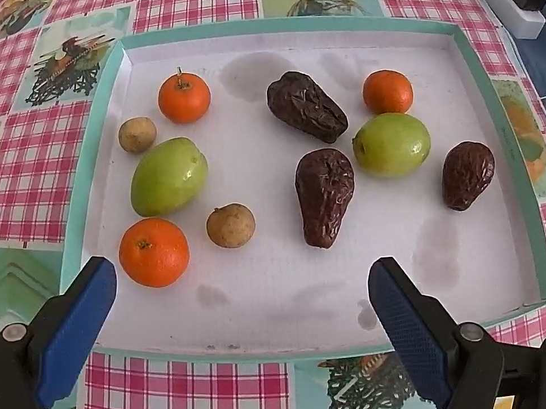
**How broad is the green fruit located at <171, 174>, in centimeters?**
4.9

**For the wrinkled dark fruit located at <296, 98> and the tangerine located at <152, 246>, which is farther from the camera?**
wrinkled dark fruit

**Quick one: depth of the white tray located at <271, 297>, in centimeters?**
18.6

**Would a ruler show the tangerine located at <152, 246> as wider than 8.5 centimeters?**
no

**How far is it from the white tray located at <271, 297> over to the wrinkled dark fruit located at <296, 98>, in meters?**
0.119

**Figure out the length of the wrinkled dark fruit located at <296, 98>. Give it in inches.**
2.1

